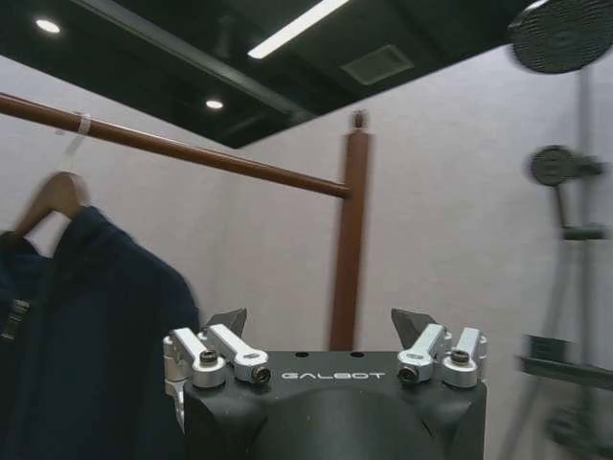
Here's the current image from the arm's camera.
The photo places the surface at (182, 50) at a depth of 387 cm.
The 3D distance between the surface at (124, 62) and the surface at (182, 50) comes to 91 cm.
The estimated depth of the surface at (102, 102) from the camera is 189 cm.
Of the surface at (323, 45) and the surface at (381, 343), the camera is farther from the surface at (323, 45).
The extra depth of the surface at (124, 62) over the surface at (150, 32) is 61 cm.
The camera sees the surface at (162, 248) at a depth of 230 cm.
